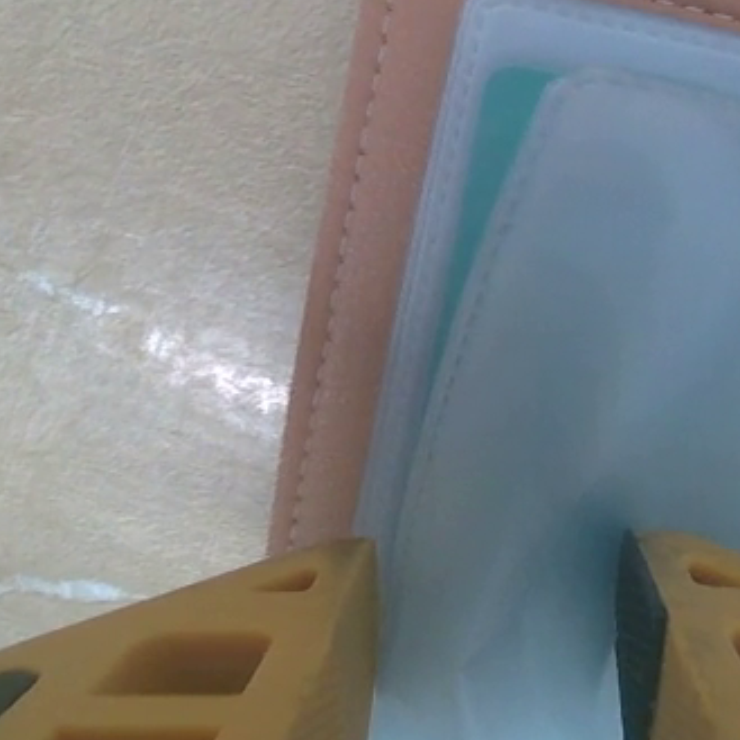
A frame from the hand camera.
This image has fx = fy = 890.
> Which side of the wallet at (x=338, y=284) is the inner side, facing the teal card at (x=504, y=147), in the image, left or right?
Right
> Suppose a pointer is wrongly resting on the wallet at (x=338, y=284) instead of the teal card at (x=504, y=147). To fix it, should it slide right or left in the picture?
Right
